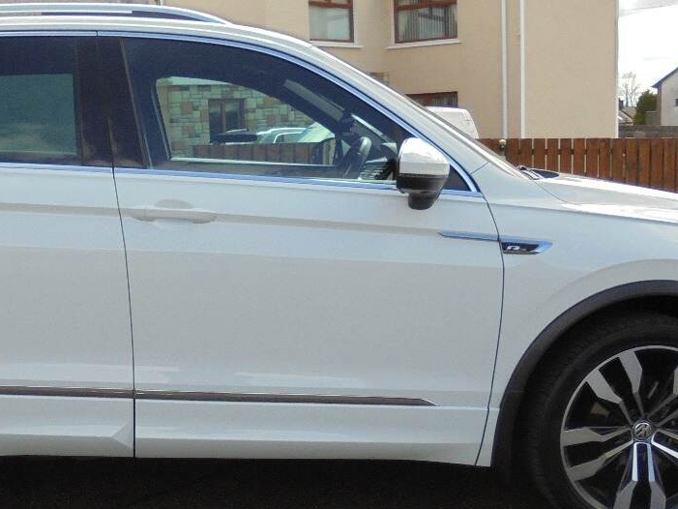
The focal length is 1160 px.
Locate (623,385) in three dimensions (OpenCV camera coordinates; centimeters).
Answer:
(97, 45, 410)

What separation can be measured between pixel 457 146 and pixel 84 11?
1.44m

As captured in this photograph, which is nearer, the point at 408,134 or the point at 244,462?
the point at 408,134

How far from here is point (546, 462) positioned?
4.06 metres

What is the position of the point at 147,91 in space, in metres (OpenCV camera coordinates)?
(-0.67, -0.57, 4.06)

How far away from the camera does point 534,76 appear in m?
33.1

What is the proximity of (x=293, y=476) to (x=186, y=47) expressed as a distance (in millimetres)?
1855

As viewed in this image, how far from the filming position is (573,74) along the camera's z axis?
34745 millimetres

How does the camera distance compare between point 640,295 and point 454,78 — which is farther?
point 454,78

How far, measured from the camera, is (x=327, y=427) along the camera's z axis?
393 centimetres

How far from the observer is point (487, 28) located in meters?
32.5

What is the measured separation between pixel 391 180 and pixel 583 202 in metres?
0.69

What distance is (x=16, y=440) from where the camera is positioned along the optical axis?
3.89m

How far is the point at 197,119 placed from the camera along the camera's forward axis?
404cm

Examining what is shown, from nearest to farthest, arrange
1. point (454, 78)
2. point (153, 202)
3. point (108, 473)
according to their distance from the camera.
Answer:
point (153, 202)
point (108, 473)
point (454, 78)

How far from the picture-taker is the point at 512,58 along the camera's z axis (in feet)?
106

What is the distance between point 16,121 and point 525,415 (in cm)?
205

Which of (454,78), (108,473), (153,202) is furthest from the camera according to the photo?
(454,78)

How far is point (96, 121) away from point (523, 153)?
582 inches

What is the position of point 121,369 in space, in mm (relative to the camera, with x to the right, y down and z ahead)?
(-737, 388, 3866)

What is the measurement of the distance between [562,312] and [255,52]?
139cm

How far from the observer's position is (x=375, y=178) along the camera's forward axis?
4003 millimetres
